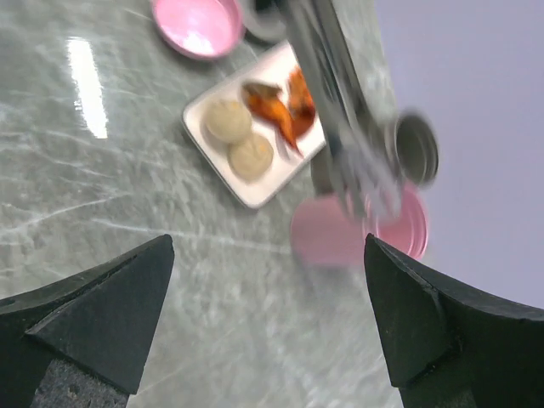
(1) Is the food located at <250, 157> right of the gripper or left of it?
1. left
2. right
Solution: 1
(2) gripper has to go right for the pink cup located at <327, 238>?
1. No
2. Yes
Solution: 2
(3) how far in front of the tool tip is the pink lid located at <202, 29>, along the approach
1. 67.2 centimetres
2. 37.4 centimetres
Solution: 2
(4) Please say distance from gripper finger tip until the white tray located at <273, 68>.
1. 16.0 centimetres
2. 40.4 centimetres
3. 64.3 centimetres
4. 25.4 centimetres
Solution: 2
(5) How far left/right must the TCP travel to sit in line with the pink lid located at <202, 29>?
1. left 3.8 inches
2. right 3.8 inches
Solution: 1
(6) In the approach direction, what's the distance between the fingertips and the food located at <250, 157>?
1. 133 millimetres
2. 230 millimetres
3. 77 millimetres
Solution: 2
